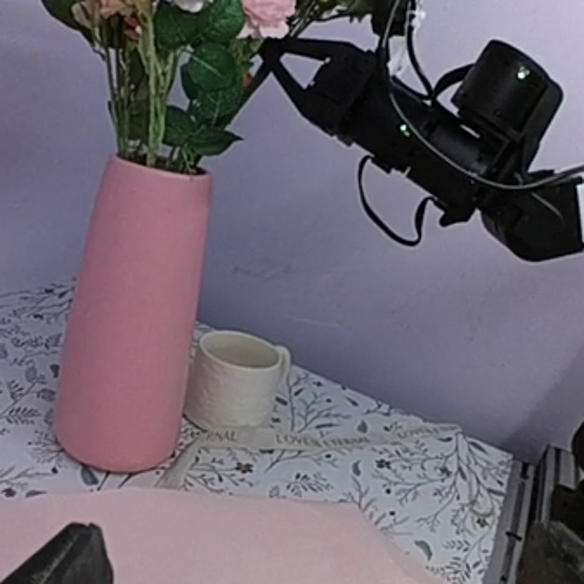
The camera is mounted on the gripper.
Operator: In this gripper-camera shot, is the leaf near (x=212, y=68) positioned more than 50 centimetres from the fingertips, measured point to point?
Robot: no
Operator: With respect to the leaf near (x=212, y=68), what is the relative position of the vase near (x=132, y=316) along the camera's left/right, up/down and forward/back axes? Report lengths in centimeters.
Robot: 7.2 left, 17.6 down, 5.9 forward
